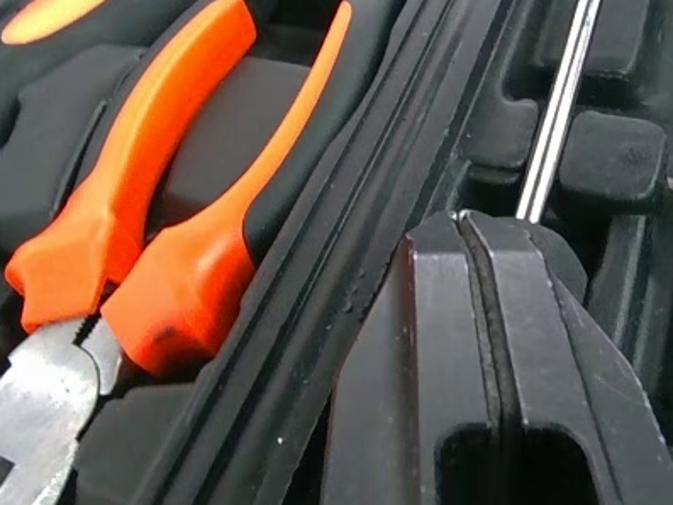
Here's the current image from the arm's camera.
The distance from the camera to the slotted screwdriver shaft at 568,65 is 5.1 inches.
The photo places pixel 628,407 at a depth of 2.4 inches.
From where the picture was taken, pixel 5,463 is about 4.2 inches away.
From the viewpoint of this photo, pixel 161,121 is 5.5 inches away.
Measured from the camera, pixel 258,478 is 3.6 inches away.
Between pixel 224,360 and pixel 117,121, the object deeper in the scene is pixel 117,121.
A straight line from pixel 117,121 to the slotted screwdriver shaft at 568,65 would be 3.6 inches long.
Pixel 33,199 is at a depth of 5.2 inches.
